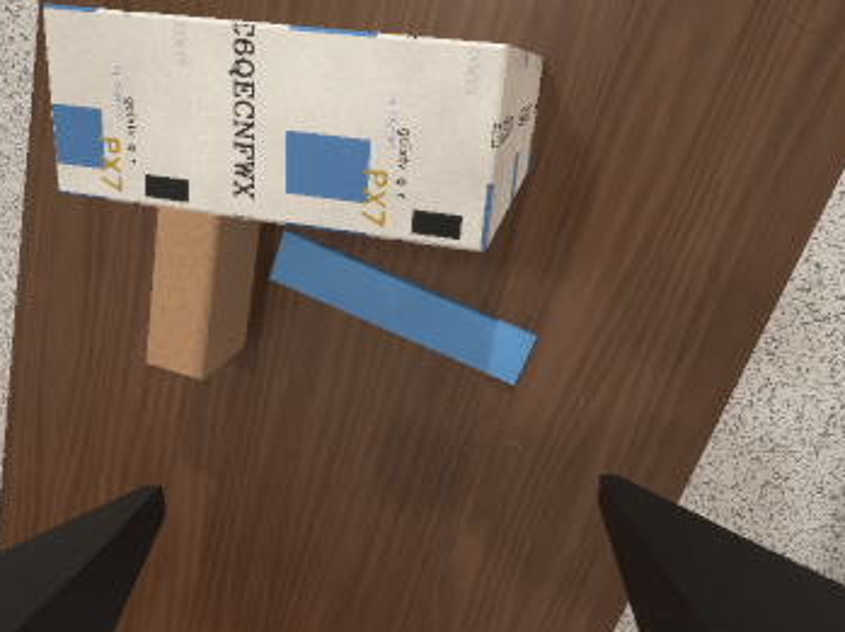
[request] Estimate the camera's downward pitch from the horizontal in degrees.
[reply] 66 deg
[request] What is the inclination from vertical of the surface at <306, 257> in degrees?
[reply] 89 deg
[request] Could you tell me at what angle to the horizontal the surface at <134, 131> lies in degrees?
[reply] 0 deg
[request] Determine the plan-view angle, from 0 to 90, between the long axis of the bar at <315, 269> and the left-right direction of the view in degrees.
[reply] 20 deg
